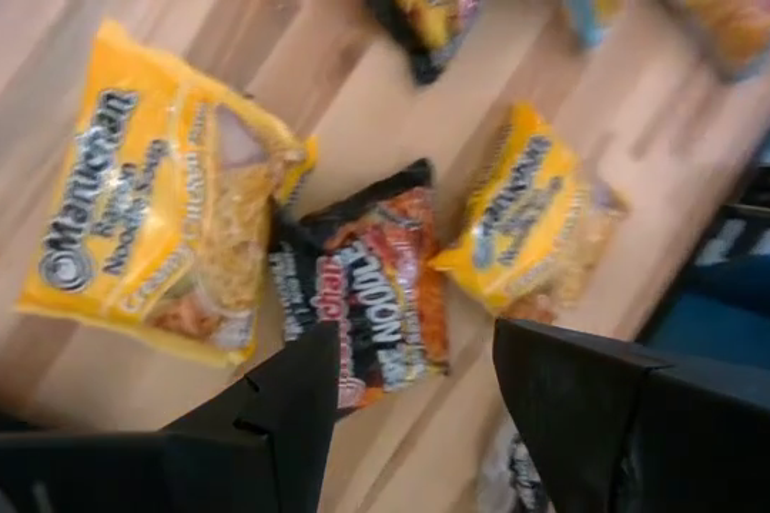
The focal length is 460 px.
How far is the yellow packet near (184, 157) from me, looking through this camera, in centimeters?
Somewhere near 22 centimeters.
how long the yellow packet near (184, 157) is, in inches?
It's 5 inches long.
